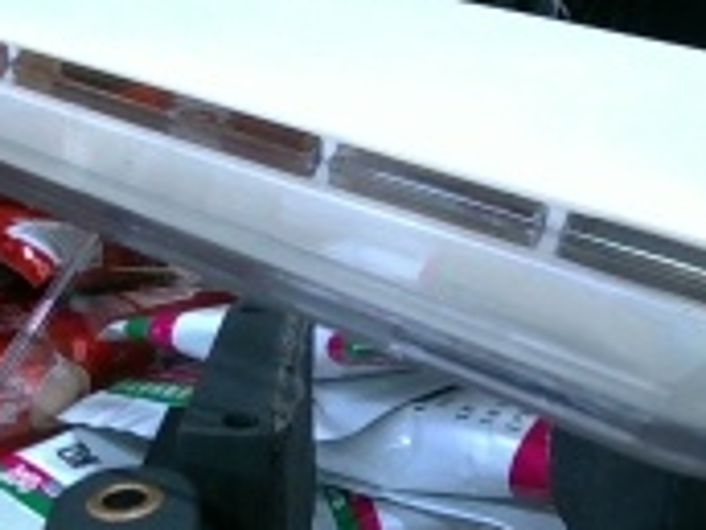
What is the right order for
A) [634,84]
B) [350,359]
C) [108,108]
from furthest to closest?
[108,108]
[634,84]
[350,359]

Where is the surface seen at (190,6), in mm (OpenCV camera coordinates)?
(-38, -60, 212)

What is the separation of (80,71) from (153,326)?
59mm

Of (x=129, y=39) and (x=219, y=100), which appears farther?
(x=129, y=39)

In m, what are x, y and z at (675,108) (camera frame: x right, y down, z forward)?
(0.057, -0.027, 0.159)

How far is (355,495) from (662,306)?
0.062 m

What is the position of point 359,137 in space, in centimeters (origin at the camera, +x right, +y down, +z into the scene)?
(0.1, -2.2, 15.8)

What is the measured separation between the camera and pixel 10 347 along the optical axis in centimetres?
17.3

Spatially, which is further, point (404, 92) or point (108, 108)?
point (108, 108)

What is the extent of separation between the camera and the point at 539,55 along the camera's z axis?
7.10 inches

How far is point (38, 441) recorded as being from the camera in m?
0.178

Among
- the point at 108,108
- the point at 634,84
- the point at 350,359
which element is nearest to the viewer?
the point at 350,359

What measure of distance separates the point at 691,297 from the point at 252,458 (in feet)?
0.263

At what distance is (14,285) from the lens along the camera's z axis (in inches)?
7.38

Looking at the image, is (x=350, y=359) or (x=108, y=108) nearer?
(x=350, y=359)

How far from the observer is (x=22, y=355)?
175mm

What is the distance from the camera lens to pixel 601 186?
139 millimetres

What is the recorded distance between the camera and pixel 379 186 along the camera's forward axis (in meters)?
0.158

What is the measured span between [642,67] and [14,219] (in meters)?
0.127

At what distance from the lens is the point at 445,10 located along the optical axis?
20.2 centimetres

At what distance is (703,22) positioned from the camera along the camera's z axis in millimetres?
1725

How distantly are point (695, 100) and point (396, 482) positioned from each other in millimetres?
86

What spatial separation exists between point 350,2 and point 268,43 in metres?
0.028
